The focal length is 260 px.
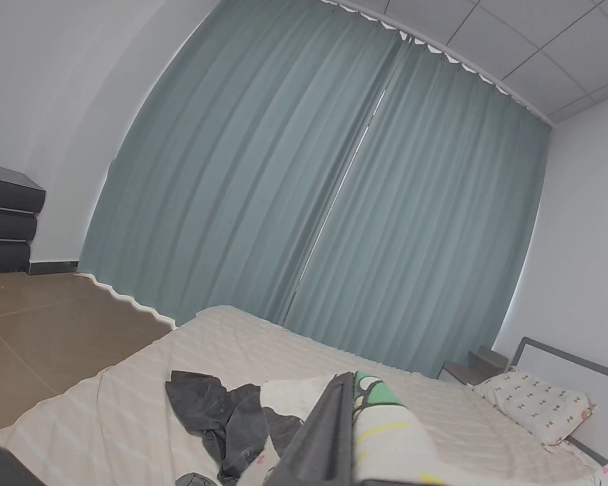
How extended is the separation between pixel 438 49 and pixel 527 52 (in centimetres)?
75.7

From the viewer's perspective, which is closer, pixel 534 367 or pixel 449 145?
pixel 534 367

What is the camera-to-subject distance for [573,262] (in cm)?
113.9

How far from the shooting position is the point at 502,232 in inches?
65.22

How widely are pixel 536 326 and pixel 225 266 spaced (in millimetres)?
2208

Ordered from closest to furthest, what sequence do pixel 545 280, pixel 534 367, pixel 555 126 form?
pixel 534 367 < pixel 545 280 < pixel 555 126

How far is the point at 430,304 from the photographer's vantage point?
65.25 inches

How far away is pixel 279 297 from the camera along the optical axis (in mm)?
1689

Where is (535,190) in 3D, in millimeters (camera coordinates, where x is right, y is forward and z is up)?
(1984, 1650, 469)

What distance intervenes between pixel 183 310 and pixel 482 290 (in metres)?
2.19

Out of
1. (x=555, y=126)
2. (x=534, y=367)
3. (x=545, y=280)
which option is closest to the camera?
(x=534, y=367)

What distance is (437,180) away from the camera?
1.68 metres

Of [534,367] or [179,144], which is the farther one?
[179,144]

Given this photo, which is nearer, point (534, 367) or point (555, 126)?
point (534, 367)

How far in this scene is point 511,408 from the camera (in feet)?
3.10

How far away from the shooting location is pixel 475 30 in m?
1.34

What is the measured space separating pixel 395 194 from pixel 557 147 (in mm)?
1708

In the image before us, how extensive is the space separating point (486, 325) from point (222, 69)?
287.8 cm

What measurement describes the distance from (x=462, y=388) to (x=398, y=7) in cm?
286.2

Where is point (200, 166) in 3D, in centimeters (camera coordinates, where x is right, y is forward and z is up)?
(-73.0, 174.2, 52.4)

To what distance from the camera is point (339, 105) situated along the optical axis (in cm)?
171.2

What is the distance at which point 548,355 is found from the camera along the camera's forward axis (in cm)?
107.8

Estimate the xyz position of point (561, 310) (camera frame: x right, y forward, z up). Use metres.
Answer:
(1.644, 1.125, -0.454)
